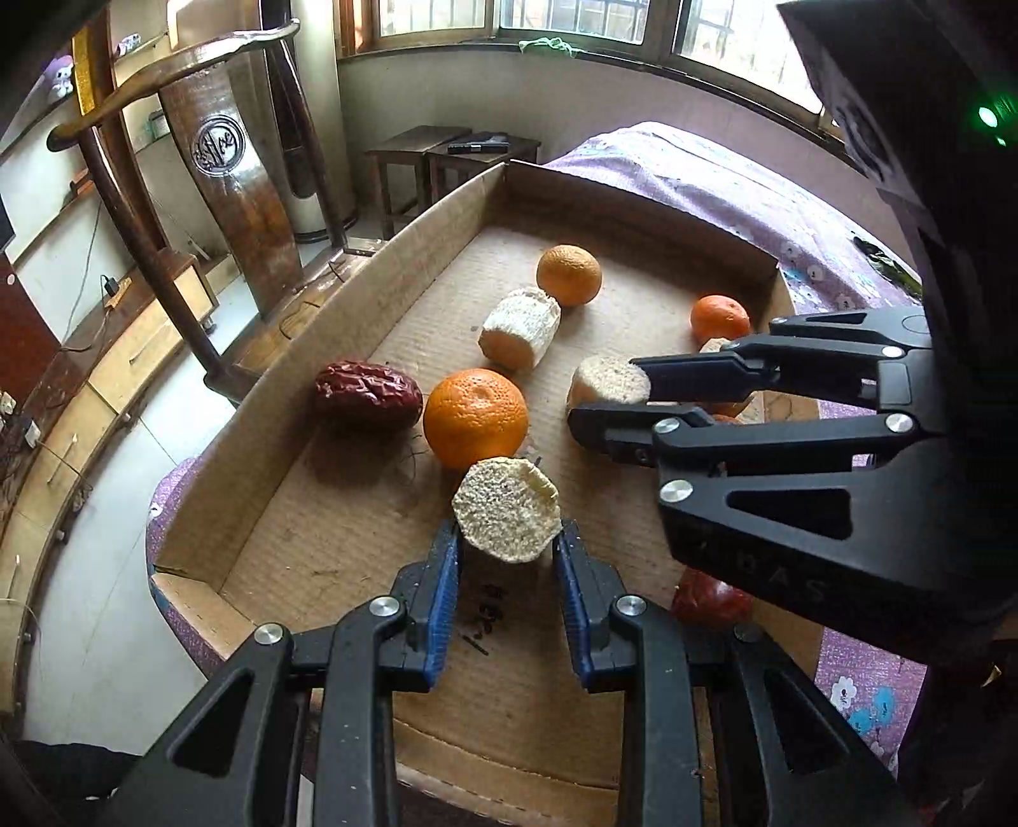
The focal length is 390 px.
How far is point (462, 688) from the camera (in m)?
0.10
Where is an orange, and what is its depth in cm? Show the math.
Position in the image: (475, 411)
Opposite edges: (423, 431), (525, 402)
Apparent size = sqrt((525 - 423)^2 + (431 - 402)^2) = 106 px
Actual size ≈ 3.5 cm
Depth = focal length * actual size / apparent size = 390 * 3.5 / 106 = 12.9 cm
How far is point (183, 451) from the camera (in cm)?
93.4
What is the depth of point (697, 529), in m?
0.07
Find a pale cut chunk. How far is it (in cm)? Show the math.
Position in the image: (507, 512)
Opposite edges: (466, 474), (548, 543)
Apparent size = sqrt((548 - 466)^2 + (543 - 474)^2) = 107 px
Actual size ≈ 3.2 cm
Depth = focal length * actual size / apparent size = 390 * 3.2 / 107 = 11.7 cm
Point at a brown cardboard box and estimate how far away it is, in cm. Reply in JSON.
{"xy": [298, 521], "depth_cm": 12.9}
